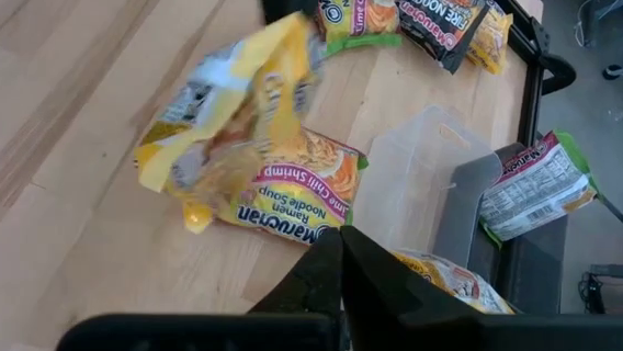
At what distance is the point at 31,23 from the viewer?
26.5 centimetres

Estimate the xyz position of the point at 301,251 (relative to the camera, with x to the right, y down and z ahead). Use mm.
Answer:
(-11, 75, 350)

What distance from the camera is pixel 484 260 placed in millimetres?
492

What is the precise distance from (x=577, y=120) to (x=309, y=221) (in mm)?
3123

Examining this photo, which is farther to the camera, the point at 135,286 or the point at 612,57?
the point at 612,57

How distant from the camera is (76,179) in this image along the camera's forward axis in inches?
10.32

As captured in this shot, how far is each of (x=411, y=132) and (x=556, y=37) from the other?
119.44 inches

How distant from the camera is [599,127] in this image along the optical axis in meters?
2.85

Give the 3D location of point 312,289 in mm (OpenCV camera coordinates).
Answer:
(0, 21, 66)

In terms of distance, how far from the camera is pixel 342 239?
0.09 m

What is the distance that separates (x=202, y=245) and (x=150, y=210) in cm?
5.2

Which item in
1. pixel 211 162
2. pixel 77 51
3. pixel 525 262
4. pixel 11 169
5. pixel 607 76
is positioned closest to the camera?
pixel 211 162

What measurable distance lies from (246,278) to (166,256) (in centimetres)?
7.3

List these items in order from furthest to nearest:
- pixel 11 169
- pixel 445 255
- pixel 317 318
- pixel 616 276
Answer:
pixel 616 276
pixel 445 255
pixel 11 169
pixel 317 318

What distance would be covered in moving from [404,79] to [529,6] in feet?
1.38

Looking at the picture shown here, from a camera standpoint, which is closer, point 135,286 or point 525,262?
point 135,286

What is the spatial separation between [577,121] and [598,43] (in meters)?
0.99

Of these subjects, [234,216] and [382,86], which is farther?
[382,86]

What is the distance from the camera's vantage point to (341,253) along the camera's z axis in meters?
0.09

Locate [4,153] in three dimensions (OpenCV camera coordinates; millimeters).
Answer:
(-216, -16, 242)

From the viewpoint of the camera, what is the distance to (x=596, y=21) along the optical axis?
3040 mm

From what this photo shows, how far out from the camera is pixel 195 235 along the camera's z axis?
301mm

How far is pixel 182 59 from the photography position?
12.70 inches
